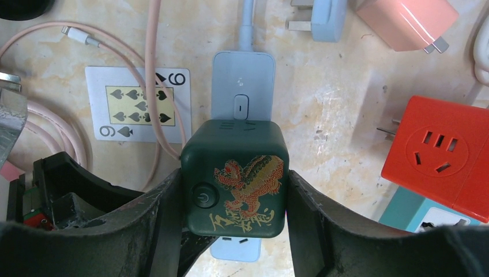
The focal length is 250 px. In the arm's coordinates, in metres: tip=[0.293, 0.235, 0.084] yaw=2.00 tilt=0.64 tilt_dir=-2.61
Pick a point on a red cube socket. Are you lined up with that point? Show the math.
Red cube socket: at (443, 147)
Going straight down, the gripper lands at: (238, 174)
Offset right in the picture ≈ 0.120 m
Offset up in the picture ≈ 0.018 m
Picture right, in the arm's axes = (cos(yaw), sin(yaw)) = (cos(2.00), sin(2.00)) = (-0.416, 0.909)
Picture up, in the arm's axes = (-sin(yaw), cos(yaw)) = (-0.909, -0.416)
Move = offset right × picture right + offset up × picture up = 0.120 × (-0.416, 0.909) + 0.018 × (-0.909, -0.416) = (-0.066, 0.102) m
New position = tip + move = (0.293, 0.235) + (-0.066, 0.102) = (0.227, 0.337) m
Length of the move = √((-0.066)² + 0.102²) = 0.121 m
Lined up (within 0.02 m)? 0.121 ≥ 0.02, so no
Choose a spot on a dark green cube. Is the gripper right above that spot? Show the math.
Dark green cube: at (233, 176)
Going straight down, the gripper lands at: (238, 174)
Offset right in the picture ≈ 0.001 m
Offset up in the picture ≈ 0.009 m
Picture right, in the arm's axes = (cos(yaw), sin(yaw)) = (cos(2.00), sin(2.00)) = (-0.416, 0.909)
Picture up, in the arm's axes = (-sin(yaw), cos(yaw)) = (-0.909, -0.416)
Move = offset right × picture right + offset up × picture up = 0.001 × (-0.416, 0.909) + 0.009 × (-0.909, -0.416) = (-0.009, -0.003) m
New position = tip + move = (0.293, 0.235) + (-0.009, -0.003) = (0.284, 0.232) m
Length of the move = √((-0.009)² + (-0.003)²) = 0.009 m
Lined up (within 0.02 m)? 0.009 < 0.02, so yes
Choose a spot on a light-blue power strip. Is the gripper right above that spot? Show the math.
Light-blue power strip: at (242, 86)
Going straight down, the gripper lands at: (238, 174)
Offset right in the picture ≈ 0.000 m
Offset up in the picture ≈ 0.051 m
Picture right, in the arm's axes = (cos(yaw), sin(yaw)) = (cos(2.00), sin(2.00)) = (-0.416, 0.909)
Picture up, in the arm's axes = (-sin(yaw), cos(yaw)) = (-0.909, -0.416)
Move = offset right × picture right + offset up × picture up = 0.000 × (-0.416, 0.909) + 0.051 × (-0.909, -0.416) = (-0.046, -0.021) m
New position = tip + move = (0.293, 0.235) + (-0.046, -0.021) = (0.247, 0.214) m
Length of the move = √((-0.046)² + (-0.021)²) = 0.051 m
Lined up (within 0.02 m)? 0.051 ≥ 0.02, so no
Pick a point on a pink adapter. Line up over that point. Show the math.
Pink adapter: at (403, 20)
Going straight down, the gripper lands at: (238, 174)
Offset right in the picture ≈ 0.096 m
Offset up in the picture ≈ 0.090 m
Picture right, in the arm's axes = (cos(yaw), sin(yaw)) = (cos(2.00), sin(2.00)) = (-0.416, 0.909)
Picture up, in the arm's axes = (-sin(yaw), cos(yaw)) = (-0.909, -0.416)
Move = offset right × picture right + offset up × picture up = 0.096 × (-0.416, 0.909) + 0.090 × (-0.909, -0.416) = (-0.122, 0.050) m
New position = tip + move = (0.293, 0.235) + (-0.122, 0.050) = (0.171, 0.285) m
Length of the move = √((-0.122)² + 0.050²) = 0.132 m
Already lined up (within 0.02 m)? 0.132 ≥ 0.02, so no
